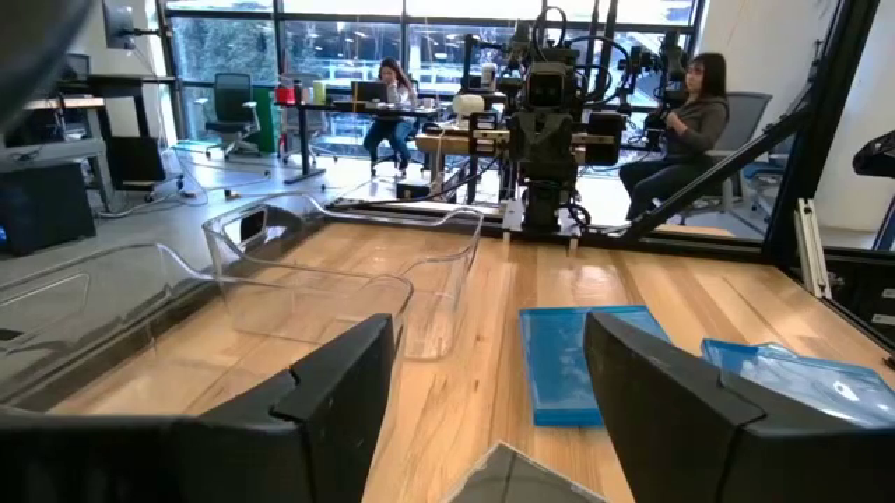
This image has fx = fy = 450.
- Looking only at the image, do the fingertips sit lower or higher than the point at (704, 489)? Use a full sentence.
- The fingertips are higher in the image.
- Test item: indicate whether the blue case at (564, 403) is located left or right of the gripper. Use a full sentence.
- To bring the tool in line with the blue case at (564, 403), nudge it right.
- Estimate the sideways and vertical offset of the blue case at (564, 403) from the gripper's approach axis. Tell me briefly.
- Shift 7.8 cm to the right and 17.3 cm down.
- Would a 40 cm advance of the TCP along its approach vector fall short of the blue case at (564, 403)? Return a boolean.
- false
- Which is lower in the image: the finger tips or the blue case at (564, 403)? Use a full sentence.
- In the image, the blue case at (564, 403) appears lower than the finger tips.
